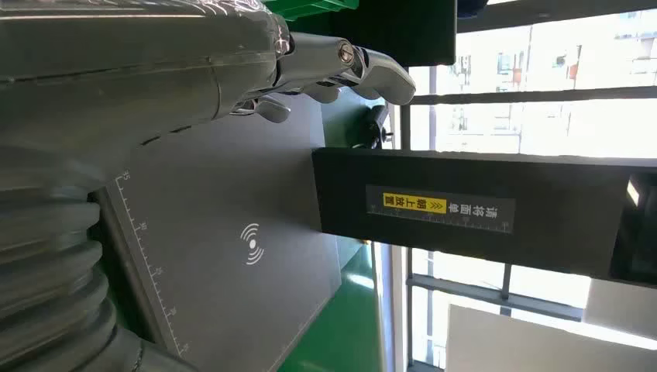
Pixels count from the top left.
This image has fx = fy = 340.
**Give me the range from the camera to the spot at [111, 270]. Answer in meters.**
0.261

